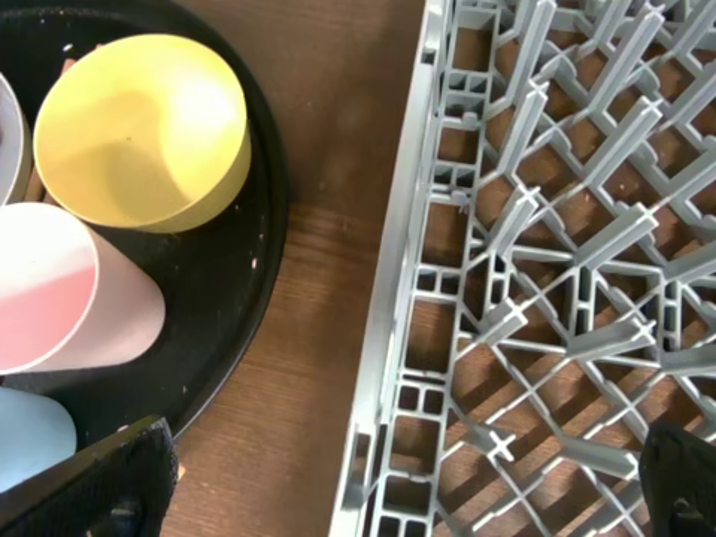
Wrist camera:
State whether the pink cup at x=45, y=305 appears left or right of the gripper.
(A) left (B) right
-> (A)
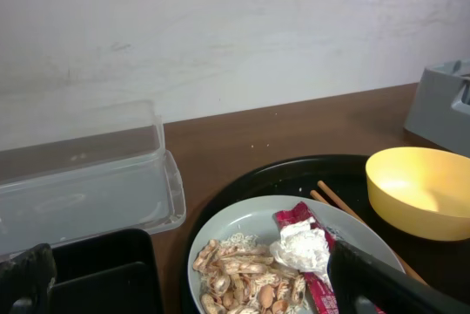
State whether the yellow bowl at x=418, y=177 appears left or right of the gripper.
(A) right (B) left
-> (A)
